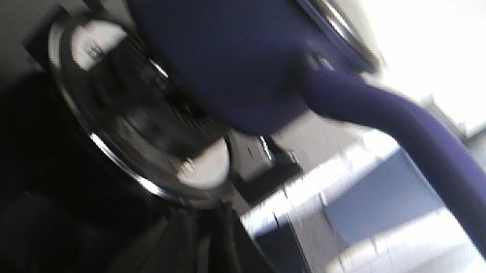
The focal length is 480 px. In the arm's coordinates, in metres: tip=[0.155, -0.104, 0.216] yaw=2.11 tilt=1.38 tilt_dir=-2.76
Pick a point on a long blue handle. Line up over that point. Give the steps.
Long blue handle: at (340, 96)
Going straight down, the gripper lands: below the image
Error right in the image ≈ 0.061 m
Error up in the image ≈ 0.101 m
Image right, in the arm's axes = (cos(yaw), sin(yaw)) = (cos(2.11), sin(2.11)) = (-0.513, 0.858)
Image up, in the arm's axes = (-sin(yaw), cos(yaw)) = (-0.858, -0.513)
Move = error right · image right + error up · image up = 0.061 · (-0.513, 0.858) + 0.101 · (-0.858, -0.513) = (-0.118, 0.001) m
New position = tip + move = (0.155, -0.104) + (-0.118, 0.001) = (0.037, -0.103) m
Length of the move = √((-0.118)² + 0.001²) = 0.118 m
Lined up before moving (within 0.02 m)? 0.118 ≥ 0.02, so no
